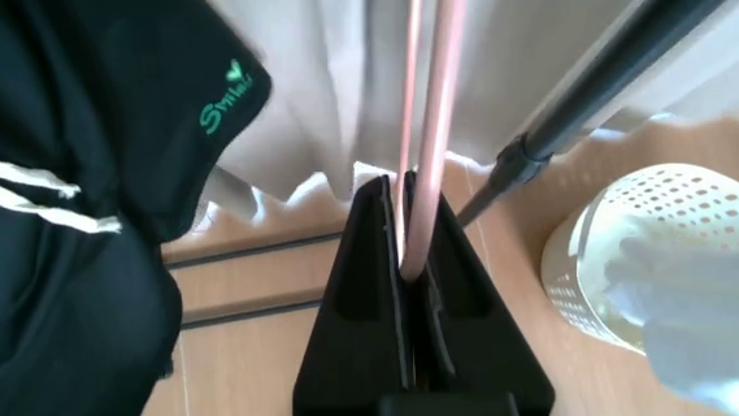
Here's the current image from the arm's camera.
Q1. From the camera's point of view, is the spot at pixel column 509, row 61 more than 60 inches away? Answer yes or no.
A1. No

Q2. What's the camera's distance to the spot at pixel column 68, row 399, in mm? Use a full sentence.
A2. Measured from the camera, the spot at pixel column 68, row 399 is 405 millimeters away.

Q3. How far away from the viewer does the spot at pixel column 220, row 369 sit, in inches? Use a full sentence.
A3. The z-distance from the camera to the spot at pixel column 220, row 369 is 43.9 inches.

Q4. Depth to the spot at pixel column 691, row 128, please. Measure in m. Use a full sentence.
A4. The spot at pixel column 691, row 128 lies at roughly 1.224 meters from the camera.

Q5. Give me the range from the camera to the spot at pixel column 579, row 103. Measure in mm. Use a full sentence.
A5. From the lens, the spot at pixel column 579, row 103 is about 202 millimeters away.

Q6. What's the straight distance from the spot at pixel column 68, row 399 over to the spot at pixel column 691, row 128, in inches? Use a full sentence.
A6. In the real scene, the spot at pixel column 68, row 399 and the spot at pixel column 691, row 128 are separated by 60.3 inches, point to point.

